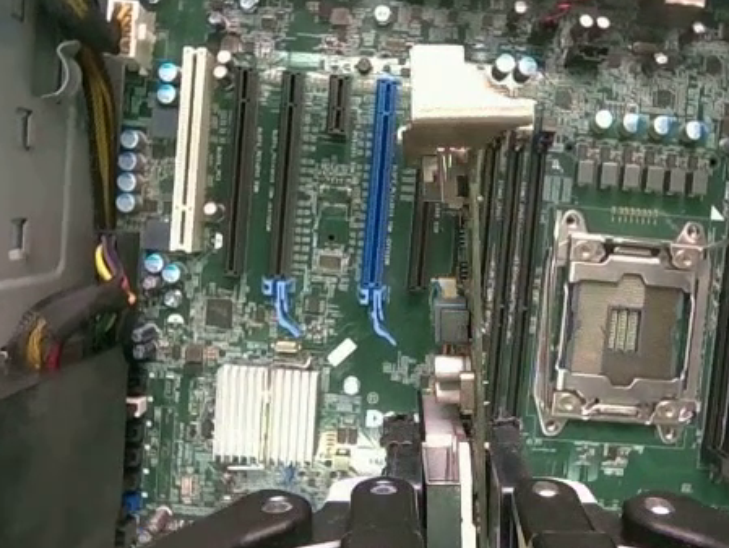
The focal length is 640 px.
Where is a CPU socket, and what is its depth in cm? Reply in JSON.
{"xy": [622, 300], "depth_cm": 28.8}
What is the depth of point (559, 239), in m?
0.287
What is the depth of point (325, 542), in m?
0.100
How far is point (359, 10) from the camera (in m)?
0.280
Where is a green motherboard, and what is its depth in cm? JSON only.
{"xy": [637, 186], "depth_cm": 28.7}
